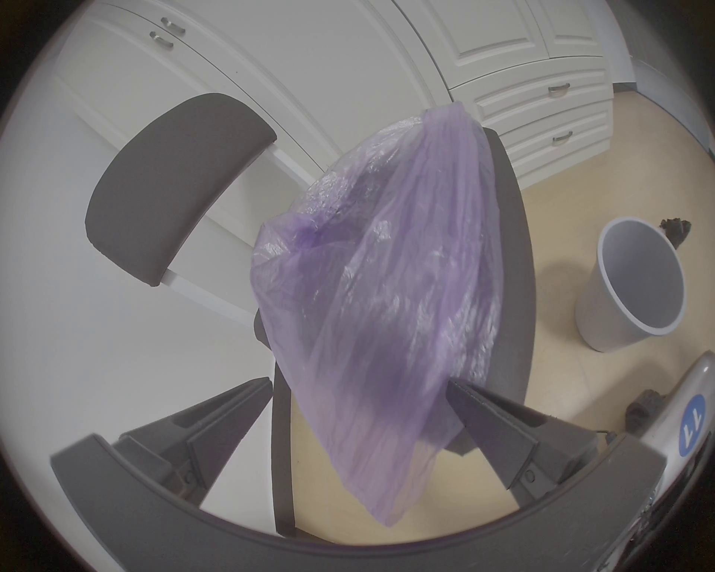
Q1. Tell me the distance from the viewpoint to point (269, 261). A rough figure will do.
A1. 7 in.

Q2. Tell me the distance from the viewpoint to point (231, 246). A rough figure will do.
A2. 29 in.

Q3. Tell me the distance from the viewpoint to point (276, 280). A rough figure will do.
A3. 6 in.

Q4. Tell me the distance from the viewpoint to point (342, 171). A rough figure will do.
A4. 10 in.

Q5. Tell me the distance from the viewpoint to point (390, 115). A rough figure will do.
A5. 15 in.

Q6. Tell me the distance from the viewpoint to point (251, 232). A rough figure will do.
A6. 25 in.

